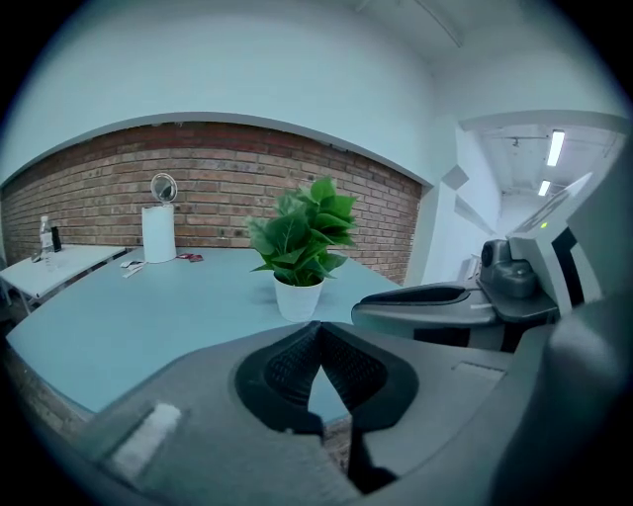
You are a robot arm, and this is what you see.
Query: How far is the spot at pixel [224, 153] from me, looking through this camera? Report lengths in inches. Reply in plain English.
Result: Relative to the camera, the spot at pixel [224, 153] sits at a depth of 23.8 inches.
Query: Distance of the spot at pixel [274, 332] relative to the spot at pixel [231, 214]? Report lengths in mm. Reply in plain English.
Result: Going straight from the spot at pixel [231, 214] to the spot at pixel [274, 332] covers 784 millimetres.
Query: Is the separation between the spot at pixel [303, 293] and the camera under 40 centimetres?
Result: Yes.
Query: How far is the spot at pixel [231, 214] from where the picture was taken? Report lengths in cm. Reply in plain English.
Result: The distance between the lens and the spot at pixel [231, 214] is 70.2 centimetres.
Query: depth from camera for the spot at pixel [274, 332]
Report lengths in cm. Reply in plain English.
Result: The distance between the lens and the spot at pixel [274, 332] is 8.0 centimetres.
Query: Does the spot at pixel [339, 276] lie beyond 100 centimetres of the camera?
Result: No.
